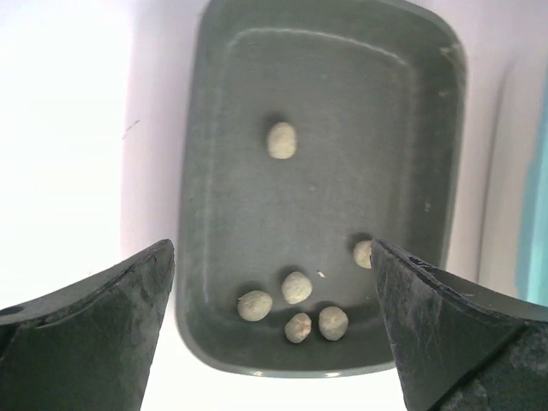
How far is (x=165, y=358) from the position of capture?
34.8 centimetres

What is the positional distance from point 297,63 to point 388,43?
0.320 feet

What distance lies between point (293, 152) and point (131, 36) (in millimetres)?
193

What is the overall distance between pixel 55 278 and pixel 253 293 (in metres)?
0.196

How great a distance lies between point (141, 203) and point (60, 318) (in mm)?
277

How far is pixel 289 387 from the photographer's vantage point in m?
0.375

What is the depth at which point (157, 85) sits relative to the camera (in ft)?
1.070

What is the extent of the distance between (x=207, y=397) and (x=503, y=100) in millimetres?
484

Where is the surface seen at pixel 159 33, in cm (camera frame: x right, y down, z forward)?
(-11.4, -16.8, 32.3)

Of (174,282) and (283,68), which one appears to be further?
(283,68)

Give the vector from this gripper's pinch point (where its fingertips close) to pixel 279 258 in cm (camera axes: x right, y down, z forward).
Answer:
(0.5, 3.7, 20.9)

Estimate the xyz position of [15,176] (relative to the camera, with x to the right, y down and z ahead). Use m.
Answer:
(-0.246, -0.028, 0.310)

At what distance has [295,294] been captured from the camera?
13.69 inches

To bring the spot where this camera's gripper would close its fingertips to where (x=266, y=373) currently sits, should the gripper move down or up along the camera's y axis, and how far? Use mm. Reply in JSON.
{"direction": "down", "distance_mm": 135}

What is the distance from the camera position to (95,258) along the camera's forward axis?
0.328 metres

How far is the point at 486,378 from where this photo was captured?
69mm

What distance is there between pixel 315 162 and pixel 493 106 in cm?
23.2

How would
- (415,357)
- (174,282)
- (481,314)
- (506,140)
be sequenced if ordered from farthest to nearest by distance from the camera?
1. (506,140)
2. (174,282)
3. (415,357)
4. (481,314)

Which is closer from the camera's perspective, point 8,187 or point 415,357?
point 415,357

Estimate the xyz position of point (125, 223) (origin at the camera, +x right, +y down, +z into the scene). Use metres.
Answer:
(-0.150, 0.017, 0.330)

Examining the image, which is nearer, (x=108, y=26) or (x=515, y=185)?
(x=108, y=26)

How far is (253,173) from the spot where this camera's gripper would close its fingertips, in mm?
206

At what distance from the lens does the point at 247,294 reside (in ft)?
1.138

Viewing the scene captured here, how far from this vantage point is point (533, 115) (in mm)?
321

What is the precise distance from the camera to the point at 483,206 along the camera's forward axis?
0.401 meters

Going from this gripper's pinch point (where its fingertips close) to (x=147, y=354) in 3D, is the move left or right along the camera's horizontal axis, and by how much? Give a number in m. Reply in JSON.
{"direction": "left", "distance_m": 0.044}

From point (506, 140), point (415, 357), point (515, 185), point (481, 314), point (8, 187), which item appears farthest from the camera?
point (506, 140)
